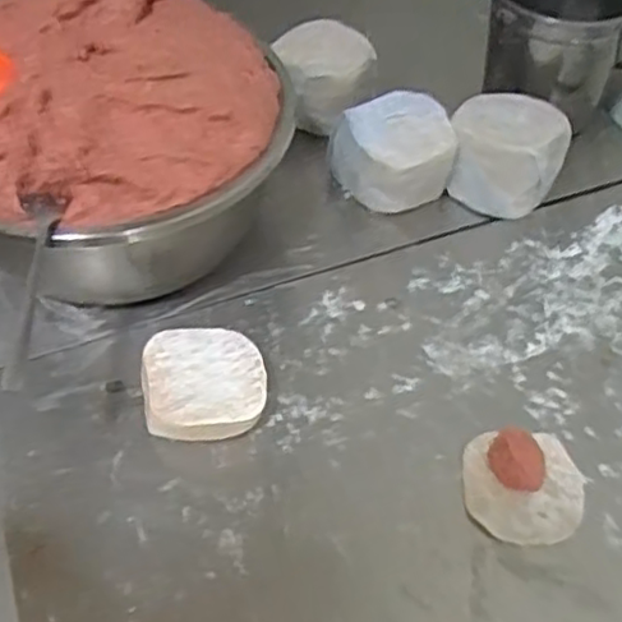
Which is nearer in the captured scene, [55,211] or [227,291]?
[55,211]

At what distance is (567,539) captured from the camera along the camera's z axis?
1.759ft

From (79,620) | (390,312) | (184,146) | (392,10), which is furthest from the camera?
(392,10)

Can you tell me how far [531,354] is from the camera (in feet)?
2.06

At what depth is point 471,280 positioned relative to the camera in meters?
0.67

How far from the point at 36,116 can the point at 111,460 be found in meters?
0.23

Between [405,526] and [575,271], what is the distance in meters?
0.27

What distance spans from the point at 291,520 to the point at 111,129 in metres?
0.28

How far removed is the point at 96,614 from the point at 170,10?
42.0 centimetres

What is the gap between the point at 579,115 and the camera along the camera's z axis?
0.78 m

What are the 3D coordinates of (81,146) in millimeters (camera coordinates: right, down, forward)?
(-146, -105, 519)

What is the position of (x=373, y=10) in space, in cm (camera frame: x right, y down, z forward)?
(9.8, -47.2, 129.7)

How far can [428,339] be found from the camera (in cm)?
63.6

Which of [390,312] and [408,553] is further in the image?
[390,312]

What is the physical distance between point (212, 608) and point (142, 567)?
5.2cm

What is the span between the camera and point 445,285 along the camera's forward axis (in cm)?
66.5

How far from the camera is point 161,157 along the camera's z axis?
0.54m

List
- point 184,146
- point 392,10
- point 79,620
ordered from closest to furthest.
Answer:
point 79,620, point 184,146, point 392,10

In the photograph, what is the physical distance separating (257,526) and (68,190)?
0.25m

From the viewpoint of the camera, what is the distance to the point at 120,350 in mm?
621

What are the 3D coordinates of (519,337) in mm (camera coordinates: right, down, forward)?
(158, 20, 635)

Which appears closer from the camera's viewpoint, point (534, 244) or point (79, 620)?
point (79, 620)

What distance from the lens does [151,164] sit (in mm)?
540
